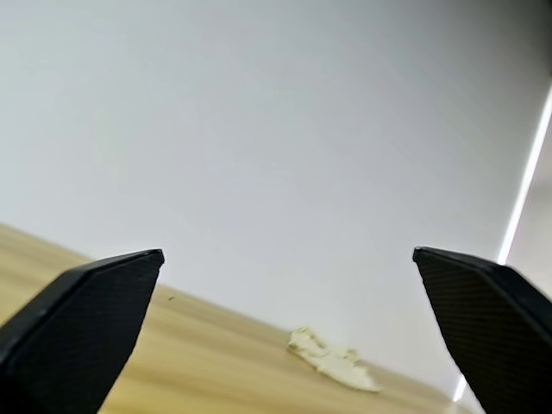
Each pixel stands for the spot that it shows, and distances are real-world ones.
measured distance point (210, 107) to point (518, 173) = 1019 millimetres.
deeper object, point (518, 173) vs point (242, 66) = Point (518, 173).
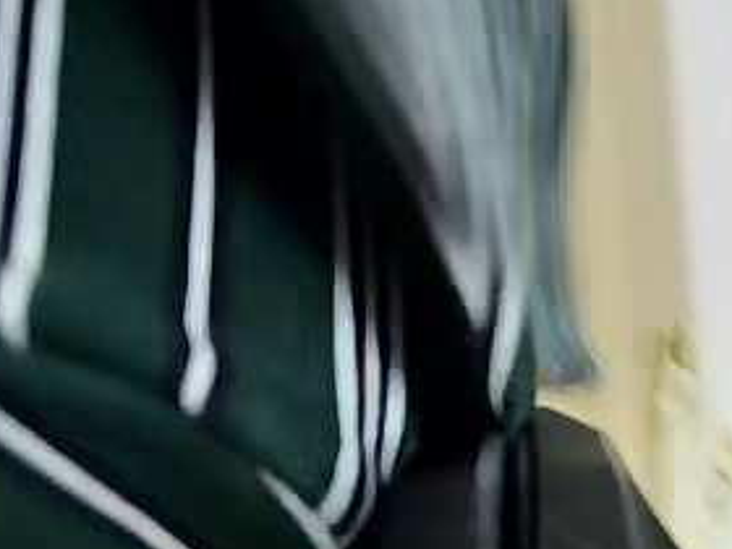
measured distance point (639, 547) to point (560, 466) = 11 millimetres.
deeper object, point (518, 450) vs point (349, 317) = Point (349, 317).
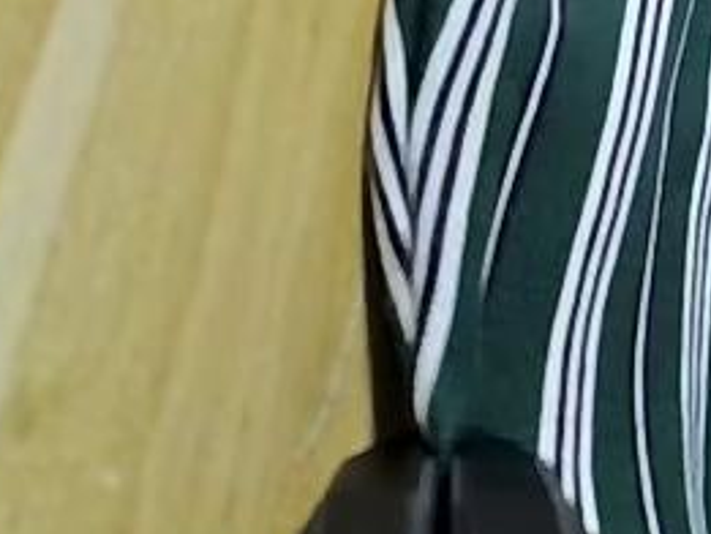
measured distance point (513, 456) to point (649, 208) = 78 millimetres.
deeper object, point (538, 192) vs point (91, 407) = Point (538, 192).
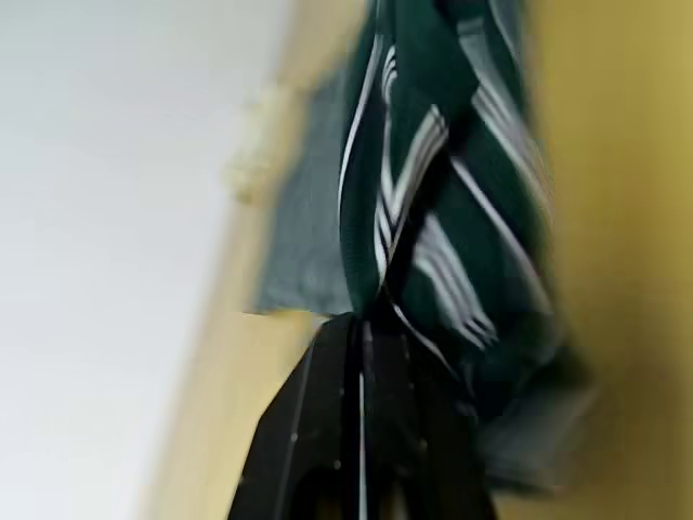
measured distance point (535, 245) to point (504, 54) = 82 millimetres.
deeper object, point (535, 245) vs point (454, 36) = Point (454, 36).
